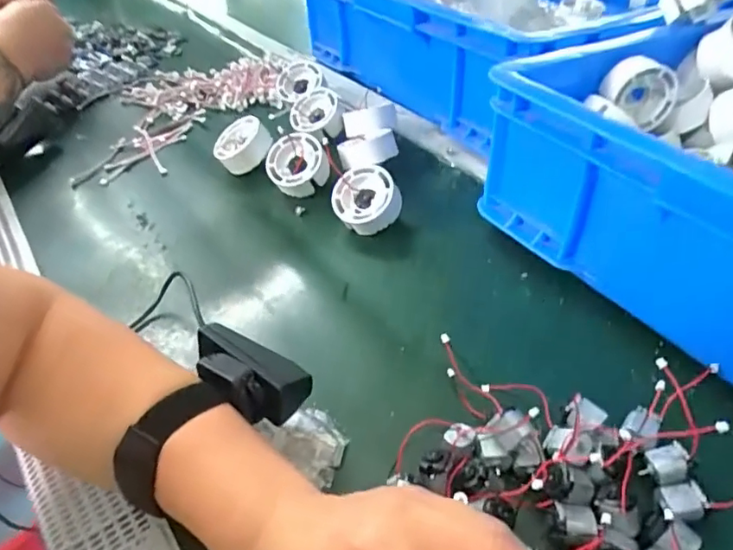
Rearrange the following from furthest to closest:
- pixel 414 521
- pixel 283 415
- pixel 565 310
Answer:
1. pixel 565 310
2. pixel 283 415
3. pixel 414 521

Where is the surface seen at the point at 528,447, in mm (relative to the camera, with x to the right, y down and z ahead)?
(91, 97, 316)

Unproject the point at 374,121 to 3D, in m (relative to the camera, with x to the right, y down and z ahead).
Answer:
(0.008, -0.155, 0.570)

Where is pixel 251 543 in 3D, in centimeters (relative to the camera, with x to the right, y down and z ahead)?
(-5.0, 11.7, 24.6)

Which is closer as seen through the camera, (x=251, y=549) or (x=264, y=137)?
(x=251, y=549)

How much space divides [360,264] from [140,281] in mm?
202

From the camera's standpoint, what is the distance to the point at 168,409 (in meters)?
0.29

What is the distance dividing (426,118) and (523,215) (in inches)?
9.35

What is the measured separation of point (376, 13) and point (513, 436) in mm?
476

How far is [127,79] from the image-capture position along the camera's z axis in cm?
70.5

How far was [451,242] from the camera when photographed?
48.1cm

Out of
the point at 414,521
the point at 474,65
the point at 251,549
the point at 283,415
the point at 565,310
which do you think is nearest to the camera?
the point at 414,521

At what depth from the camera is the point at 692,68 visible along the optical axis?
47.8cm

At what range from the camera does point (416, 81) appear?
0.65 meters

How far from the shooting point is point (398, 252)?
48.2 cm

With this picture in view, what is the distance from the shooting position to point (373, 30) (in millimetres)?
649

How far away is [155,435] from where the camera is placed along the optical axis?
0.912 ft

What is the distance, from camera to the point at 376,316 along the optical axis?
42.0 centimetres

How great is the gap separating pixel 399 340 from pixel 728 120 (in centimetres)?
31.5

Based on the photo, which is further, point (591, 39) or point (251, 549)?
point (591, 39)

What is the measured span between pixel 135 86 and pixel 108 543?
0.56 meters

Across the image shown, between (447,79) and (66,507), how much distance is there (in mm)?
495

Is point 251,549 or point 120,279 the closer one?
point 251,549
